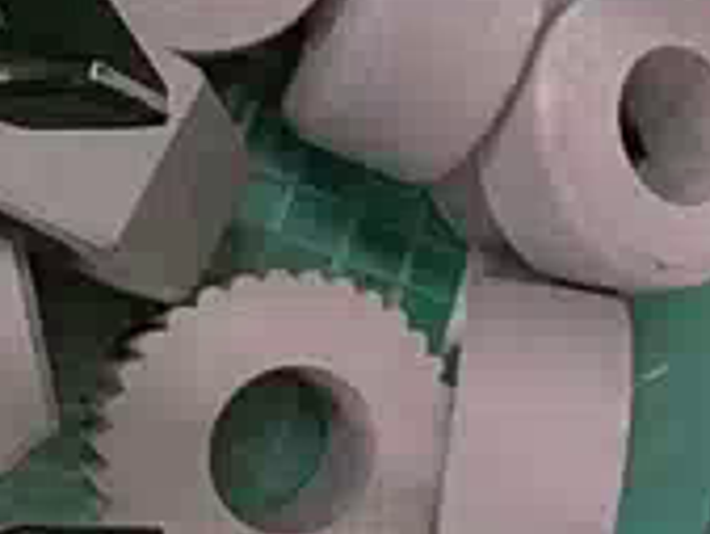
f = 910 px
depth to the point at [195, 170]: 248 mm
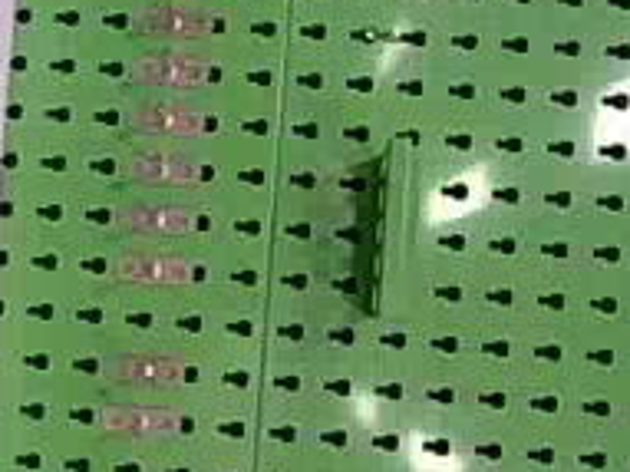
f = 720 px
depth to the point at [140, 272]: 685 mm
